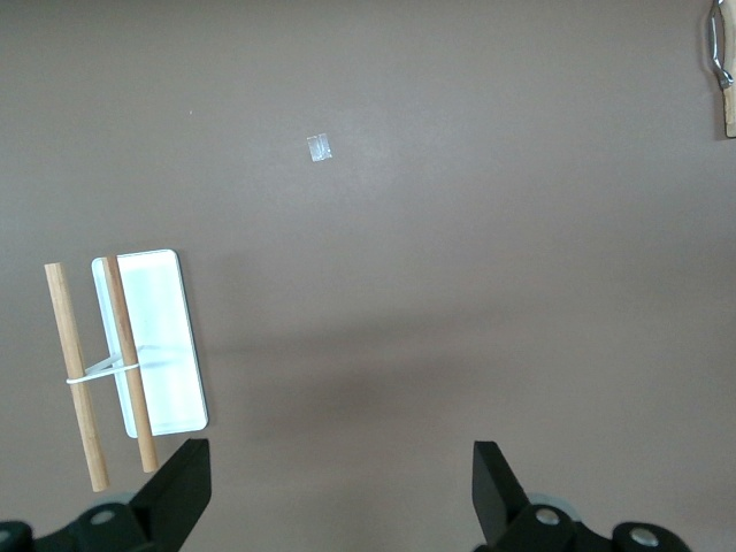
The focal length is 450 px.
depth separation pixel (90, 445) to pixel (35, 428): 138 mm.
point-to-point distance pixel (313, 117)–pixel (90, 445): 437 mm.
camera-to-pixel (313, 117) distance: 546 mm.
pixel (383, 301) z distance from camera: 575 mm.
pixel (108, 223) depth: 557 mm.
